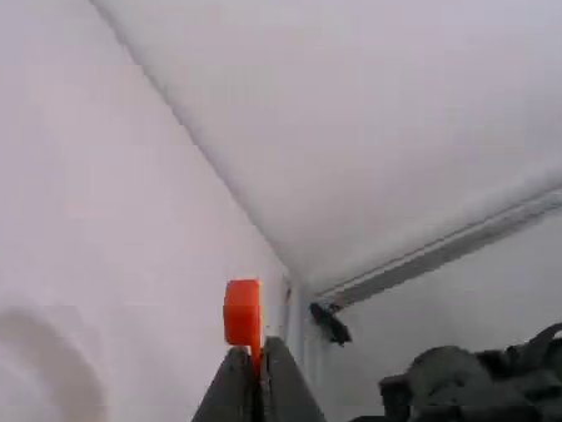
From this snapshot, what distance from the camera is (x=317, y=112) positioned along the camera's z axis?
2.901 ft

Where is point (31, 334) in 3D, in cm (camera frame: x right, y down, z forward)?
(-19.5, 9.7, 37.5)

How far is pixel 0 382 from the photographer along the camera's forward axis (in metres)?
0.361

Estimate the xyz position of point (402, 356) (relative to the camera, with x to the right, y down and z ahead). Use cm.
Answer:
(26.7, 32.0, 110.6)

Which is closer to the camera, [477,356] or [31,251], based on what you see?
[477,356]

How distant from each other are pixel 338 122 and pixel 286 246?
0.280m

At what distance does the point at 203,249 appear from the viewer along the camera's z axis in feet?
2.459

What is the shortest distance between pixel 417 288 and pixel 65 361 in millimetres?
783

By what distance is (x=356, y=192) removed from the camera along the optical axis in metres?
0.951

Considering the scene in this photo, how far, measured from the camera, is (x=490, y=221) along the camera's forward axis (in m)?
0.922

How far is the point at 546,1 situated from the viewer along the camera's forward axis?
2.560ft

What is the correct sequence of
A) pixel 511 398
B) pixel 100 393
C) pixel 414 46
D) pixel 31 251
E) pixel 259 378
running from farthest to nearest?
pixel 414 46 > pixel 31 251 > pixel 100 393 > pixel 511 398 > pixel 259 378

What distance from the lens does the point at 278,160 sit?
0.931m

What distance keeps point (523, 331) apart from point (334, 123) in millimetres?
604

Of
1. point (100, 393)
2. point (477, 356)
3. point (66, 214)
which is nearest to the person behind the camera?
point (477, 356)

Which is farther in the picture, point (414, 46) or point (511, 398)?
point (414, 46)

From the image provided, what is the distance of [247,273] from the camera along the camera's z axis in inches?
33.38

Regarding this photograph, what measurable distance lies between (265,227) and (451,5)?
1.702 feet

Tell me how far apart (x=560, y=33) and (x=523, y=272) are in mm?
454

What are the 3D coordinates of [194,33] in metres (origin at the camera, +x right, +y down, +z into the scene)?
(-0.151, -0.310, 0.831)

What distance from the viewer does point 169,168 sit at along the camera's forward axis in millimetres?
775

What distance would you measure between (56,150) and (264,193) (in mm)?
475
